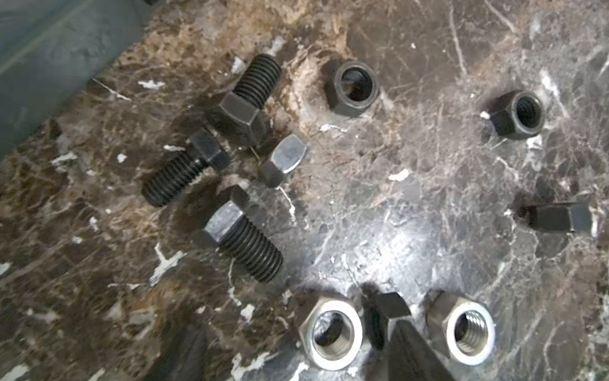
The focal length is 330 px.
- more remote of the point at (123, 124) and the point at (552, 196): the point at (552, 196)
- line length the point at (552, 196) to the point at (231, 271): 16.4 cm
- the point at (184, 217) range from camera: 13.3 cm
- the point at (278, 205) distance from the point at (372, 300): 5.6 cm
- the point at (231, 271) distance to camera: 13.7 cm
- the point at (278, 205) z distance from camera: 14.3 cm
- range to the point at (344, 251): 14.9 cm
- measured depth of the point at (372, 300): 15.1 cm
